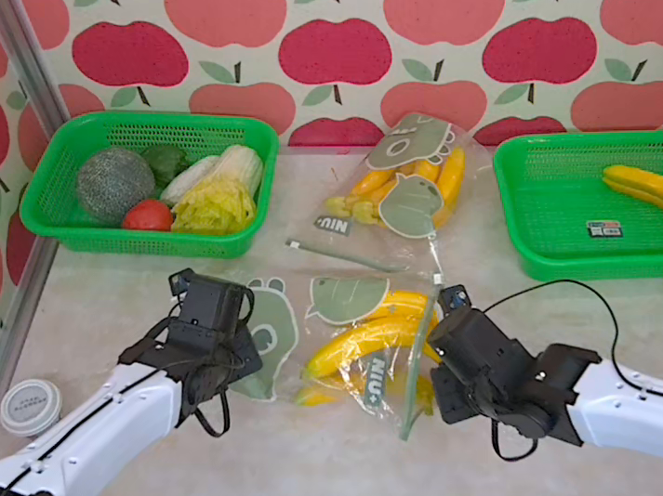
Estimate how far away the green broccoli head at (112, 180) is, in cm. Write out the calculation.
Actual size ≈ 10.5 cm
Opposite edges: (87, 155), (136, 204)
Size in the image = √((136 − 87)² + (204 − 155)²) = 69 px
Focal length ≈ 680 px
Depth = focal length × actual size / size in the image = 680 × 10.5 / 69 = 103.5 cm
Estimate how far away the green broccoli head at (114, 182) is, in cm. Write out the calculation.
Actual size ≈ 11.4 cm
Opposite edges: (87, 208), (141, 155)
Size in the image = √((141 − 87)² + (208 − 155)²) = 76 px
Depth = focal length × actual size / size in the image = 680 × 11.4 / 76 = 102.0 cm
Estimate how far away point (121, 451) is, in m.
0.544
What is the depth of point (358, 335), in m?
0.845
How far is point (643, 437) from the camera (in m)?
0.552
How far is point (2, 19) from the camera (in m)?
1.031
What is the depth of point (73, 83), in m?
1.162
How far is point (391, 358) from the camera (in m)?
0.833
